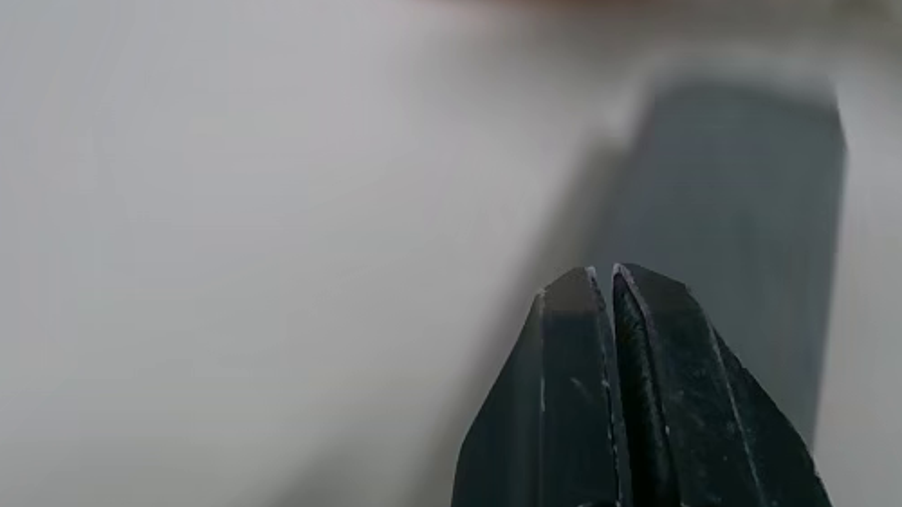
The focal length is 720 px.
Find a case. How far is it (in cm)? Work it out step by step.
Location: (738, 226)
Endpoints: (593, 238), (835, 267)
Apparent span = √((835 - 593)² + (267 - 238)²) = 244 px
Actual span ≈ 6.3 cm
Distance = focal length · actual span / apparent span = 720 · 6.3 / 244 = 18.6 cm
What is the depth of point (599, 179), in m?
0.213
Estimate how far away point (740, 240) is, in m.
0.181
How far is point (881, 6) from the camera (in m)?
0.290
